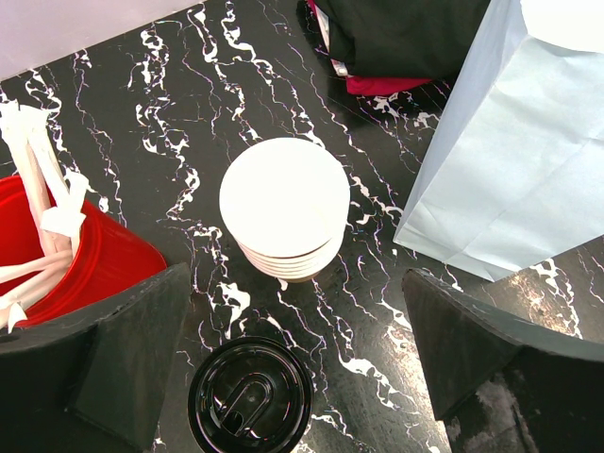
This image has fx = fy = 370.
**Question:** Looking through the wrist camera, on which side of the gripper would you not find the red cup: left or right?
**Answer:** right

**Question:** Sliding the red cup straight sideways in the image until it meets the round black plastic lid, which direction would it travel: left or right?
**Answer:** right

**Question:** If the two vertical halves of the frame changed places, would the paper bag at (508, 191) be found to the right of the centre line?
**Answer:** no

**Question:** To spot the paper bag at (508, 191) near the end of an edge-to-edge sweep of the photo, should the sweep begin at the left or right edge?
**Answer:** left

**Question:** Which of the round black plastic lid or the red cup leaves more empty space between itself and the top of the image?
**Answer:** the round black plastic lid

